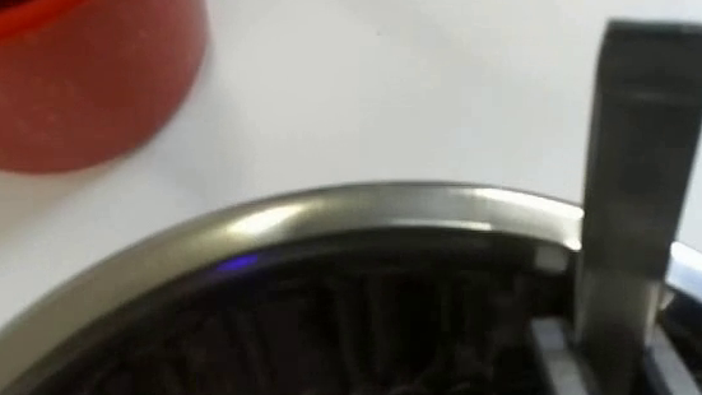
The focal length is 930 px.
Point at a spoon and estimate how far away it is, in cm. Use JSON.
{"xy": [647, 126], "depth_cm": 12.8}
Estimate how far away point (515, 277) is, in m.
0.182
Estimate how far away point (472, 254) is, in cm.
17.9
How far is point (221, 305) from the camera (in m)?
0.170
